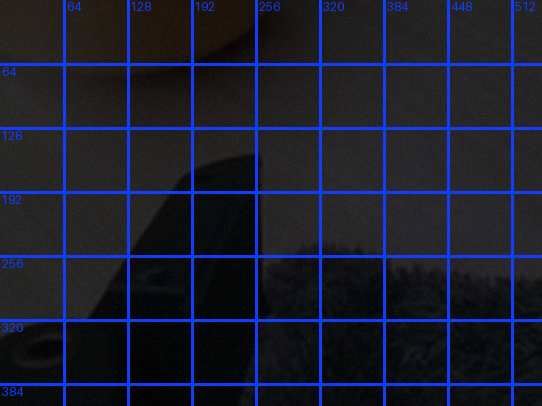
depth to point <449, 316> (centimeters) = 16
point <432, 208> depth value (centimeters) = 21
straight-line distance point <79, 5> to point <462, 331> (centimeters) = 15
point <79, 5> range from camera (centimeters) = 23
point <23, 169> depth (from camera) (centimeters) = 26
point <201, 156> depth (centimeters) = 25
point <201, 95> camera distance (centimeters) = 27
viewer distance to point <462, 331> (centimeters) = 16
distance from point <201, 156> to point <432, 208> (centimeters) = 8
